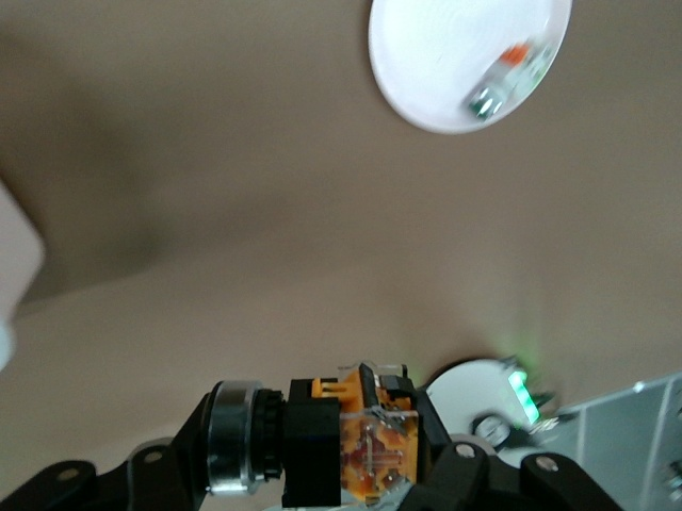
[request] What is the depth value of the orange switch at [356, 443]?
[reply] 0.120 meters.
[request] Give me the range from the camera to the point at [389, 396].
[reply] 0.133 meters.
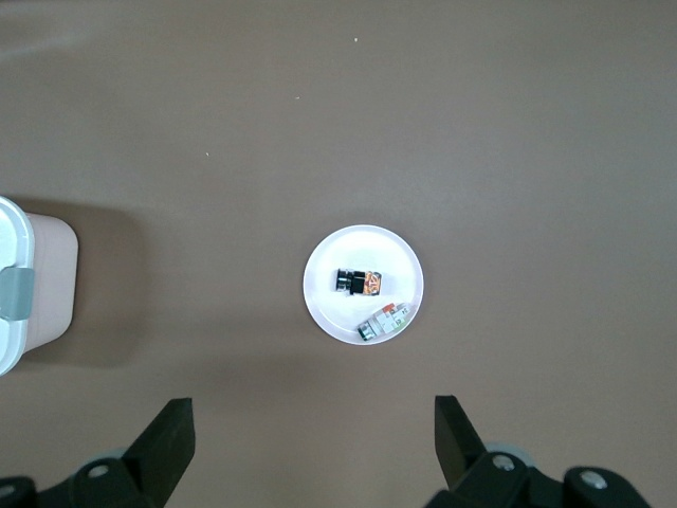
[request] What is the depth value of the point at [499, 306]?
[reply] 0.641 meters.
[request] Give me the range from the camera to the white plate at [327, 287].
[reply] 0.641 meters.
